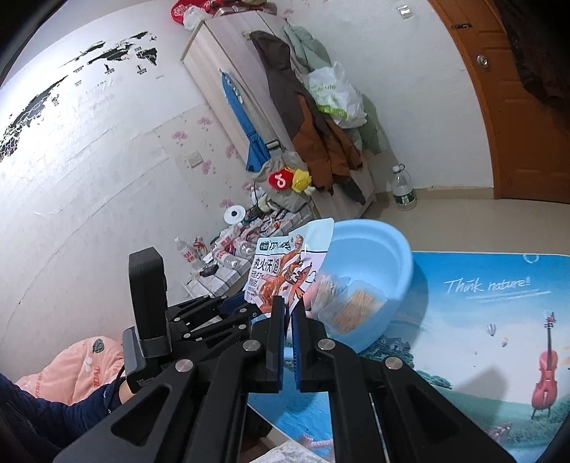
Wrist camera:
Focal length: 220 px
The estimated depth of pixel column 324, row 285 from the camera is 14 in.
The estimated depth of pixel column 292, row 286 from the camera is 5 in.
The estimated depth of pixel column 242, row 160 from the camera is 55 in.
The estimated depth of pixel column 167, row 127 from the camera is 42 in.
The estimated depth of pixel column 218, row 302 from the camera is 10 in.
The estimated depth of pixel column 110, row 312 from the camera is 37 in.
